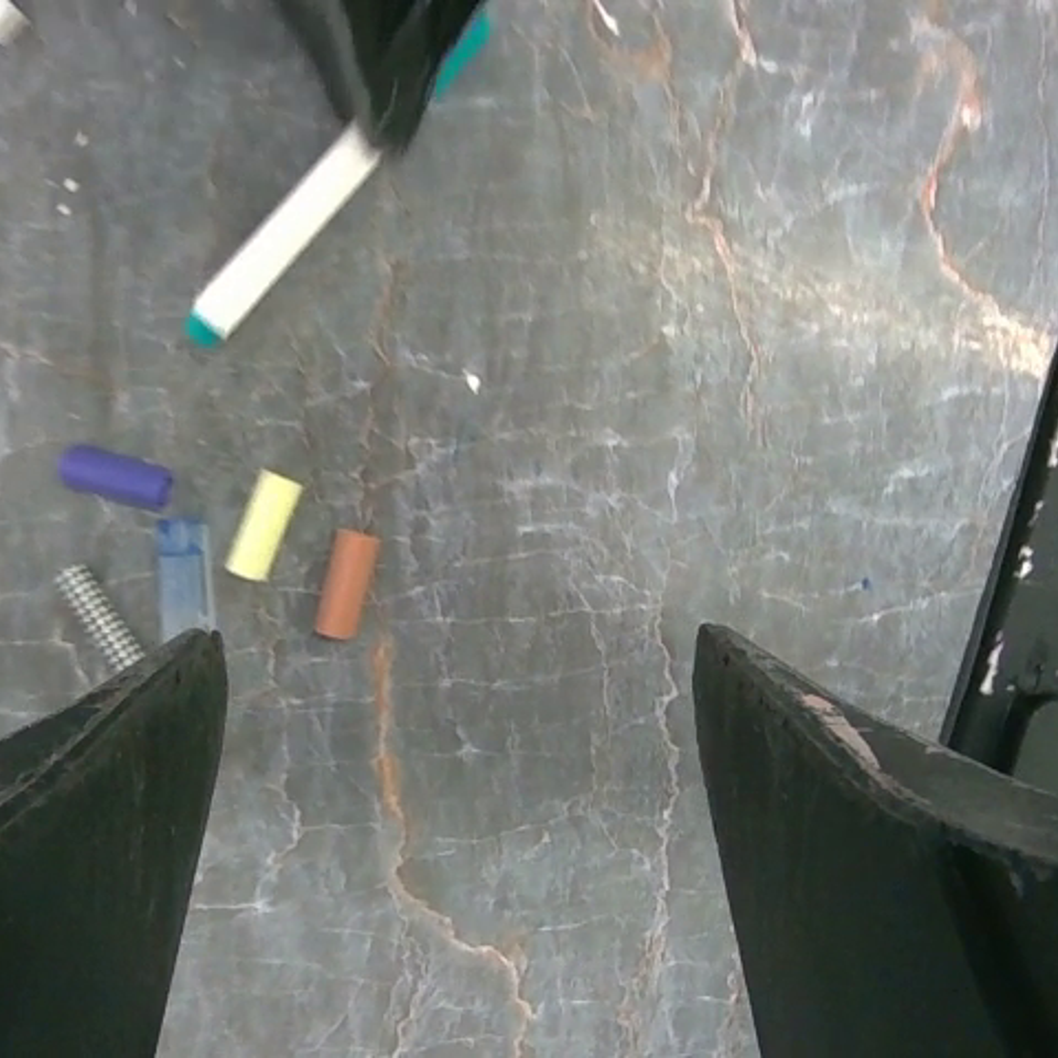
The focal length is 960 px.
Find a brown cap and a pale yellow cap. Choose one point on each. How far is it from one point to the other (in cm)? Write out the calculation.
Brown cap: at (353, 549), depth: about 27.2 cm
Pale yellow cap: at (276, 494), depth: about 27.6 cm
Gap in the image plane: about 2.8 cm
Depth gap = 27.6 - 27.2 = 0.4 cm
Distance = sqrt(gap in the image plane^2 + depth gap^2) = sqrt(2.8^2 + 0.4^2) = 2.8 cm
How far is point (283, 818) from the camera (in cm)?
28.5
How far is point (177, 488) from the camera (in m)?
0.282
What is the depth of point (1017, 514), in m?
0.276
